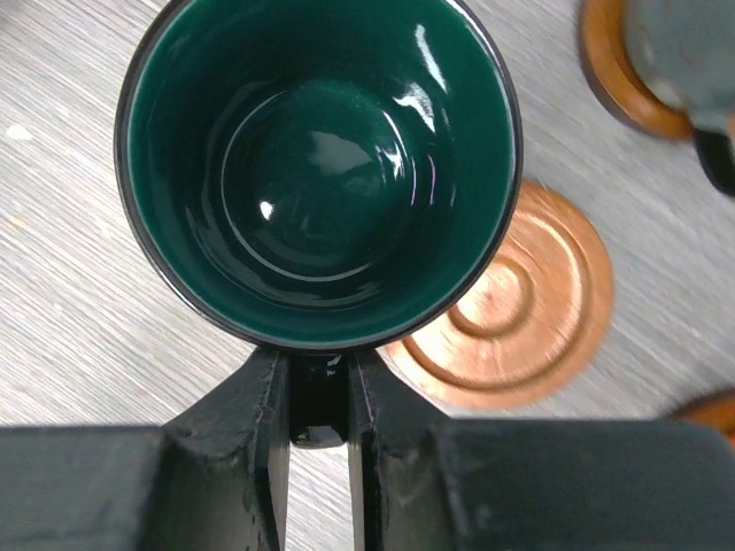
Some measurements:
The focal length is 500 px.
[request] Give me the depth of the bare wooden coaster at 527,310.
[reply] Its depth is about 23.9 centimetres.
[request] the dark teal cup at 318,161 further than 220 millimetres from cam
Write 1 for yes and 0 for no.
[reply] 0
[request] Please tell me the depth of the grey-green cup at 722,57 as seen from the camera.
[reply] 16.8 centimetres from the camera.
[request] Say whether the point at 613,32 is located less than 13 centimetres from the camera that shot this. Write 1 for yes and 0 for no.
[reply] 0
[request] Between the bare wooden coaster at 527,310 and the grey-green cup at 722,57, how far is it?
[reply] Roughly 11.9 centimetres.
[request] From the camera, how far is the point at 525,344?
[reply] It's 24.1 centimetres away.
